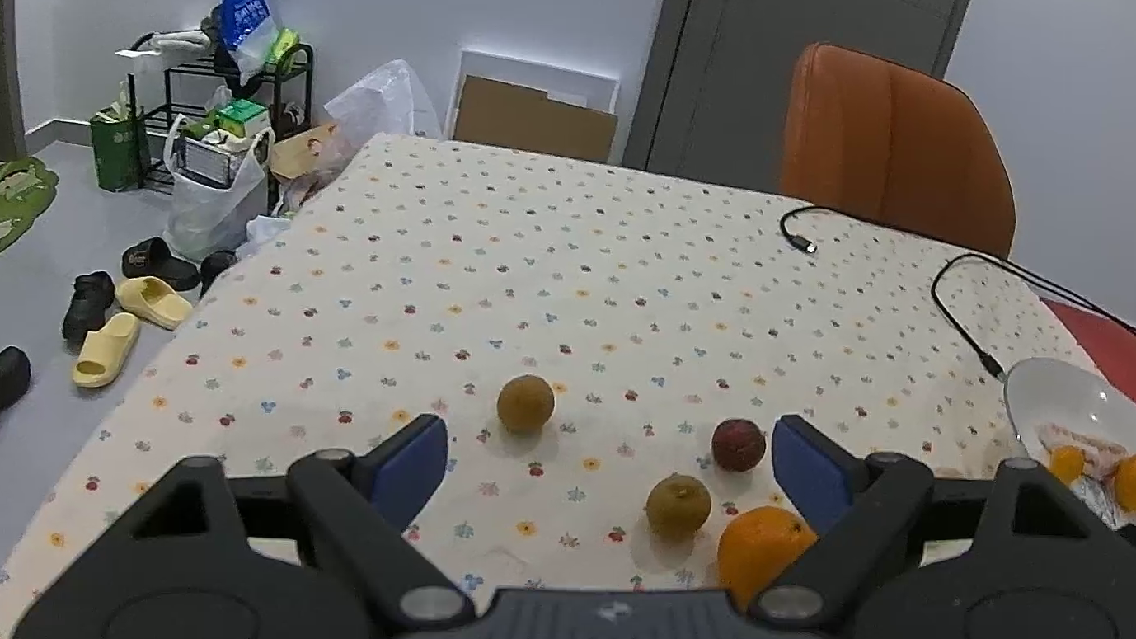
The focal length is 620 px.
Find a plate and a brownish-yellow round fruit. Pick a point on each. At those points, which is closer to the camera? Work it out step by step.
Plate: pixel (1056, 388), depth ≈ 35.8 cm
Brownish-yellow round fruit: pixel (523, 403), depth ≈ 26.7 cm
Comparison: 26.7 < 35.8
Closer: brownish-yellow round fruit
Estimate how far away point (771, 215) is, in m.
0.557
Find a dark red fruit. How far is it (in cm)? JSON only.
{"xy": [739, 444], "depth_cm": 27.3}
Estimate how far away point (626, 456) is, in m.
0.277
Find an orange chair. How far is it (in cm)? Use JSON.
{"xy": [892, 144], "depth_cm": 75.9}
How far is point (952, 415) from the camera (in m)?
0.353
